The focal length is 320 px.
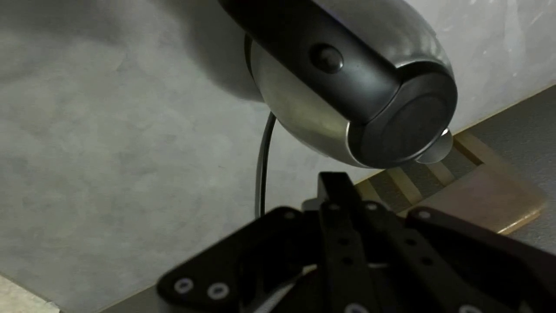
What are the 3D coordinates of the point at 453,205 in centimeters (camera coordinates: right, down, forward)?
(26.4, 7.2, 48.1)

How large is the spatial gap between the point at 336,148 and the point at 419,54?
79 mm

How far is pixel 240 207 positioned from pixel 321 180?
1.241 feet

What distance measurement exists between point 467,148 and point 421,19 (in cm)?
36.0

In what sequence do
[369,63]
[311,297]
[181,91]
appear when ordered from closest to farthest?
[311,297]
[369,63]
[181,91]

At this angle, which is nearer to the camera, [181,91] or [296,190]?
[181,91]

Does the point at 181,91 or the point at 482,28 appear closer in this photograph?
the point at 181,91

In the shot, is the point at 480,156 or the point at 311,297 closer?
the point at 311,297

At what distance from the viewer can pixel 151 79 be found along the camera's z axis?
382mm

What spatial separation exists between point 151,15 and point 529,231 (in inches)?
23.10

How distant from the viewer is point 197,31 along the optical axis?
364mm

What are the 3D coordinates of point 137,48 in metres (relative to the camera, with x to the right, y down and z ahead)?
(-0.158, -0.124, 0.360)

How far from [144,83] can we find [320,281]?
36.2 cm

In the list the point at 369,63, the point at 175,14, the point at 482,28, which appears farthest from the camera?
the point at 482,28

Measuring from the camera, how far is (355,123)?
0.662 ft

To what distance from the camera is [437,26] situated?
426mm

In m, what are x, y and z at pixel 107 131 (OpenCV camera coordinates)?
(-0.216, -0.033, 0.405)

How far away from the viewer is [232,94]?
1.360 ft

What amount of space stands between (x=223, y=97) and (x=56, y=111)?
195 mm

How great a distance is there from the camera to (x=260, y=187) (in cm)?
50.4

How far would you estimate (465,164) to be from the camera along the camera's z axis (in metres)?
0.508

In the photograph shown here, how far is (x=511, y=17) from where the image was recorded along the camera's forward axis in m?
0.443

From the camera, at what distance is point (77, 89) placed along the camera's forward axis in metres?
0.369
